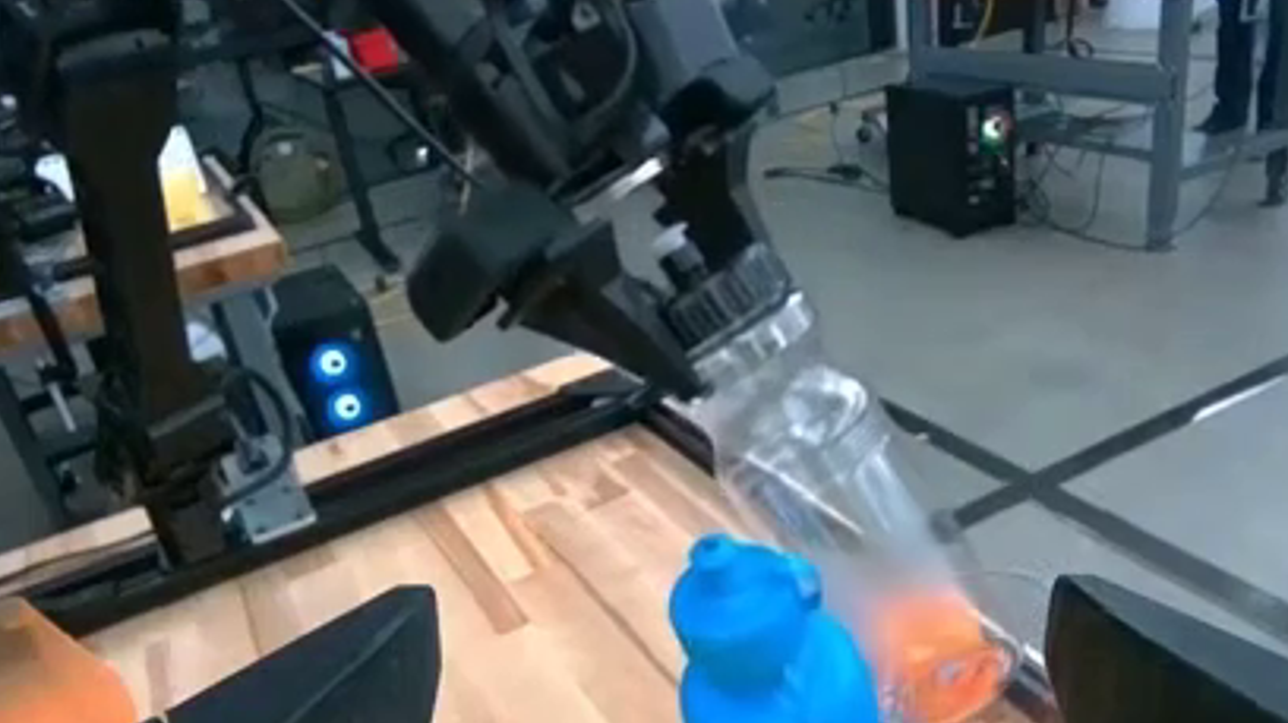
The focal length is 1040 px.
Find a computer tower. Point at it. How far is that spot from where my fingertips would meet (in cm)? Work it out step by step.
Where the fingertips would meet: pixel (769, 648), depth ≈ 10.9 cm
Computer tower: pixel (951, 124), depth ≈ 338.2 cm
Ahead = object depth - fingertip depth = 338.2 - 10.9 = 327.3 cm
Right of the fingertips ≈ 91.7 cm
Down from the fingertips ≈ -115.8 cm
Distance = √(ahead² + right² + down²) = √(327.3² + 91.7² + (-115.8)²) = 359.1 cm
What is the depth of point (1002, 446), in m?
2.474
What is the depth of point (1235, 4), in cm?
296.1
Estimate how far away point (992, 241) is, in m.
3.617
